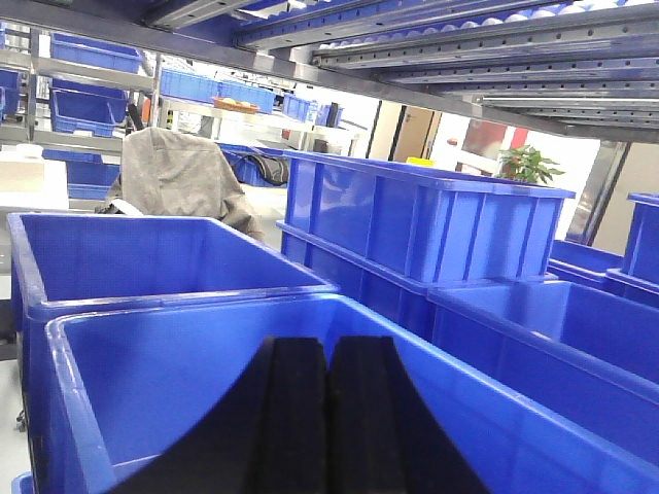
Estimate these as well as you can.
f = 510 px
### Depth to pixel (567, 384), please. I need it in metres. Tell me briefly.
0.527 m or so.

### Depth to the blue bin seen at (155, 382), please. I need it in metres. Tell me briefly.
0.490 m or so.

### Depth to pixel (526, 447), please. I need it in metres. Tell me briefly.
0.375 m or so.

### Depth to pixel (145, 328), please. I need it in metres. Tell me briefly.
0.474 m or so.

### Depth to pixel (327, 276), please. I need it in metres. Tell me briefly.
0.912 m or so.

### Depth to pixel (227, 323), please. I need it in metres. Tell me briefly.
0.520 m or so.

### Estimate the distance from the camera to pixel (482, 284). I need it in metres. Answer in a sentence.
The camera is 0.764 m from pixel (482, 284).

